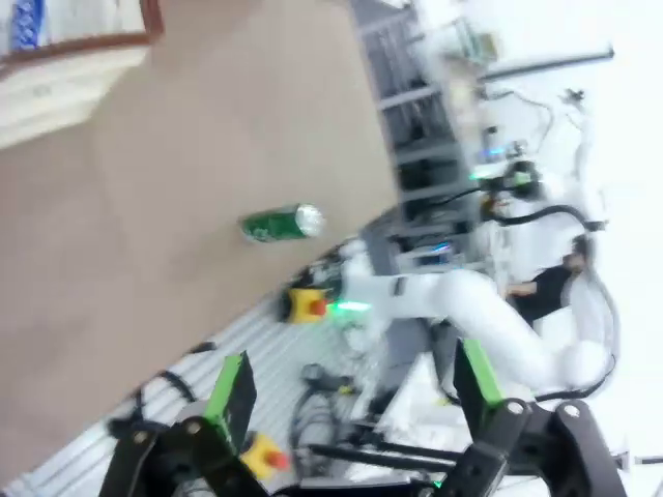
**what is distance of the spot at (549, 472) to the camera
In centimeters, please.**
Roughly 8.3 cm from the viewpoint.

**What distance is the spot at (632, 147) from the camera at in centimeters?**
Roughly 289.1 cm from the viewpoint.

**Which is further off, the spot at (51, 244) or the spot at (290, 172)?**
The spot at (290, 172) is further away.

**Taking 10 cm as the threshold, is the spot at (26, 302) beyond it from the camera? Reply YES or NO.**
YES.

